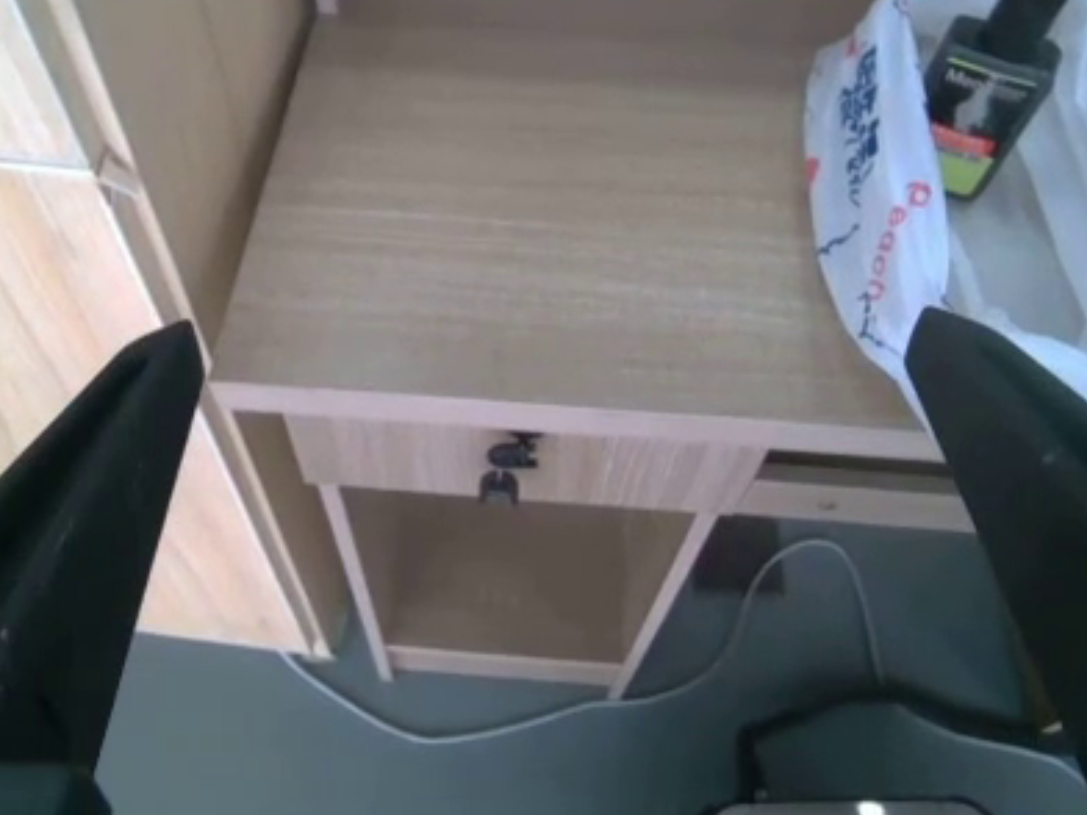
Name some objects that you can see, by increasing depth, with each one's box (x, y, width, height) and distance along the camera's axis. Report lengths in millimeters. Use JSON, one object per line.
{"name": "wooden drawer cabinet", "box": [288, 419, 469, 91], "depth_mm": 575}
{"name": "black cable", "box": [738, 682, 335, 122], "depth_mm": 1086}

